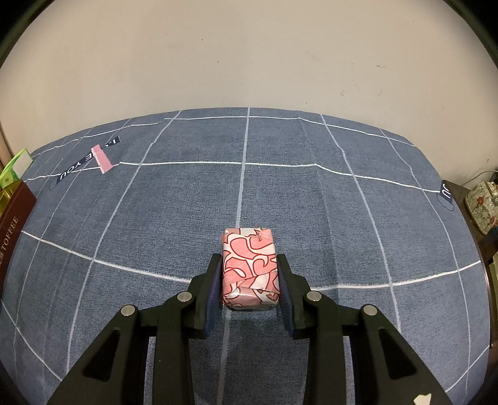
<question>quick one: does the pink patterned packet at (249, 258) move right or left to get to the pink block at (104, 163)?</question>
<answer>left</answer>
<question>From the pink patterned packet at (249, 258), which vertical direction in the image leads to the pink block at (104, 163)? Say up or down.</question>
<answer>up</answer>
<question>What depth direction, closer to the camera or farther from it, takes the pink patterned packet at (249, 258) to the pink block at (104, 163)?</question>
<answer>farther</answer>
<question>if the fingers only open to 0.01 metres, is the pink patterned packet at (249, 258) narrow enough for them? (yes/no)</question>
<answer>no</answer>
